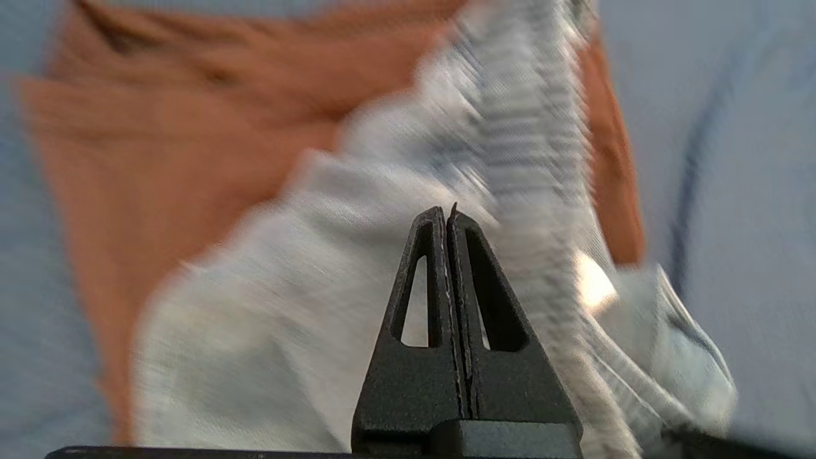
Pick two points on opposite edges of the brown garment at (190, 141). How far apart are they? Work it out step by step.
Actual size ≈ 11.8 cm
Endpoints: (58, 36), (264, 200)
Size in pixels = √((264 - 58)² + (200 - 36)²) = 263 px
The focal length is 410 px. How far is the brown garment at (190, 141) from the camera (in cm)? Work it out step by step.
Distance from the camera = focal length × actual size / size in pixels = 410 × 11.8 / 263 = 18.4 cm
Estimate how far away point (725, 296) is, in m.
0.312
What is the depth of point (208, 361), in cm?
17.3
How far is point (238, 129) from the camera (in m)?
0.204
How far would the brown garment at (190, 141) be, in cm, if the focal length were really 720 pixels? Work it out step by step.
Distance from the camera = focal length × actual size / size in pixels = 720 × 11.8 / 263 = 32.3 cm
